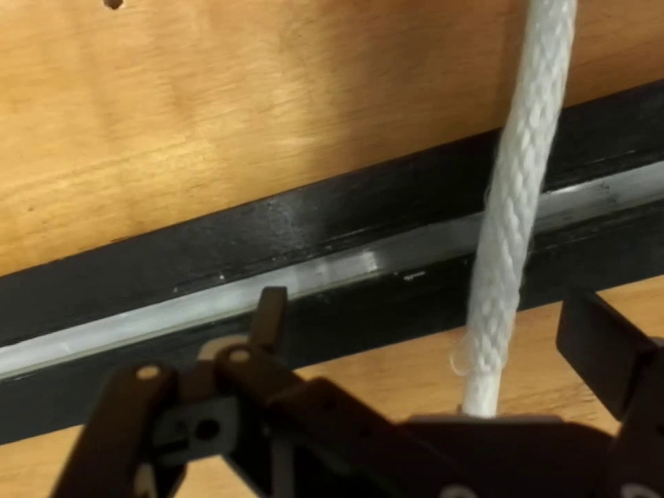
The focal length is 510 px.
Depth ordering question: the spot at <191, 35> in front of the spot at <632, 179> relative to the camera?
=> No
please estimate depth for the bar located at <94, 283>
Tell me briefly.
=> Roughly 20.1 cm.
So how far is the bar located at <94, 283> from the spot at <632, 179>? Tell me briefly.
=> Around 20.6 cm.
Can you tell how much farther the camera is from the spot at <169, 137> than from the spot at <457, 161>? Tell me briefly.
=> Something like 6.1 cm.
